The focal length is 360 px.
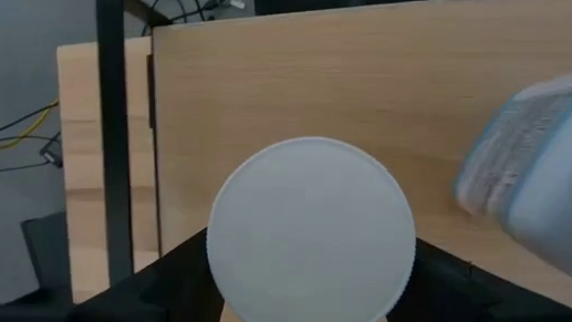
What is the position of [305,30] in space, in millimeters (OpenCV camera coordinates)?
(8, -51, 144)

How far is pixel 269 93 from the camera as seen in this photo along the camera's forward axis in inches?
5.82

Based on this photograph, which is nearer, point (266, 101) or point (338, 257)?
point (338, 257)

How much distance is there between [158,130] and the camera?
158 mm

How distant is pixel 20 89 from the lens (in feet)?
4.41

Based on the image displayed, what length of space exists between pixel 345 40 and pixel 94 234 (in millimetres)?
313

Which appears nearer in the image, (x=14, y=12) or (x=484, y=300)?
(x=484, y=300)

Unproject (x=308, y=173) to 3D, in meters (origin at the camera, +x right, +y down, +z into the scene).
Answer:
(0.005, 0.003, 0.077)

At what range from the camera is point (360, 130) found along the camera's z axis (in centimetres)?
14.2

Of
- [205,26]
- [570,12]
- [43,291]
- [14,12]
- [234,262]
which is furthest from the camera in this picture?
[14,12]

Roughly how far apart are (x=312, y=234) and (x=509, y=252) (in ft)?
0.32

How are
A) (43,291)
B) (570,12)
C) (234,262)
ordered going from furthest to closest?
(43,291)
(570,12)
(234,262)

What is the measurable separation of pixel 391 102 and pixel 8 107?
5.486 feet

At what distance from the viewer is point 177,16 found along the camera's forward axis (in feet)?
3.95

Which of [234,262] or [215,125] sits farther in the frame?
[215,125]

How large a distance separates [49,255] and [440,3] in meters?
1.36

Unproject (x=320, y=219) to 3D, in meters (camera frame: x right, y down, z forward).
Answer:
(0.007, 0.012, 0.076)

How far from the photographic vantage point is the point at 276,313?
8.1cm

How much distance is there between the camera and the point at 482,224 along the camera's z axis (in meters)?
0.13

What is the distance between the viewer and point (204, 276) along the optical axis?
0.07 meters

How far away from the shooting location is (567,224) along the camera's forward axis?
0.232ft

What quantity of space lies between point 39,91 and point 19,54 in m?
0.17

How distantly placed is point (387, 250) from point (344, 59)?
0.09 meters
